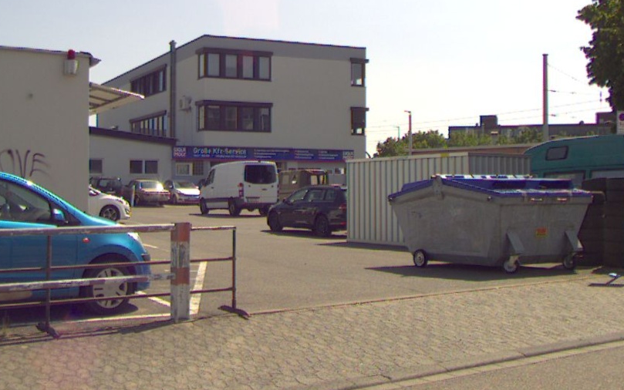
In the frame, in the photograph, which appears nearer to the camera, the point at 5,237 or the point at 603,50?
the point at 5,237

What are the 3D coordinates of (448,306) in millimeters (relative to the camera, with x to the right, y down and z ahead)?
(1414, 1140, 8545)

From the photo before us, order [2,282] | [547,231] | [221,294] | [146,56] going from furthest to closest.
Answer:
1. [146,56]
2. [547,231]
3. [221,294]
4. [2,282]

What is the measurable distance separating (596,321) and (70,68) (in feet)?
26.0

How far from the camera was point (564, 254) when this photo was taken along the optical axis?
12639 mm

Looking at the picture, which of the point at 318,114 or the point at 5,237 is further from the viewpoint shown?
the point at 318,114

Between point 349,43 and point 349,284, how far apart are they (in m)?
48.0

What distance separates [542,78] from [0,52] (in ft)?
144

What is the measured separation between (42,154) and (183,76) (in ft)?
141

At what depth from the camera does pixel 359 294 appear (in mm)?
8844

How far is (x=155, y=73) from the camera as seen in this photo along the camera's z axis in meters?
59.1

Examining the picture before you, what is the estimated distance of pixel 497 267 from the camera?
12.0 meters

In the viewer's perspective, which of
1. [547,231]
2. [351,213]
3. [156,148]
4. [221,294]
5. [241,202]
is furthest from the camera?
[156,148]

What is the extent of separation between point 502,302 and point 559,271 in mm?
2671

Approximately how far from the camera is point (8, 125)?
11123 millimetres

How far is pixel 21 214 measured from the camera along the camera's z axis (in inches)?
279

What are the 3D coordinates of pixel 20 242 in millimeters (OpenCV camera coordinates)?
(-2781, 443, 6945)

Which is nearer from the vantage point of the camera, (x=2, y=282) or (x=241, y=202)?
(x=2, y=282)

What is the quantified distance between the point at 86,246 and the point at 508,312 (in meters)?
4.57

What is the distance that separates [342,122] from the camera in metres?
56.2

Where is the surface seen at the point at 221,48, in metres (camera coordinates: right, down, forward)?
(-6.22, -9.61, 51.35)

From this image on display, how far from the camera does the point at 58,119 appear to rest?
11495mm

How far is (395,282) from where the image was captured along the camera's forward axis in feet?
32.9
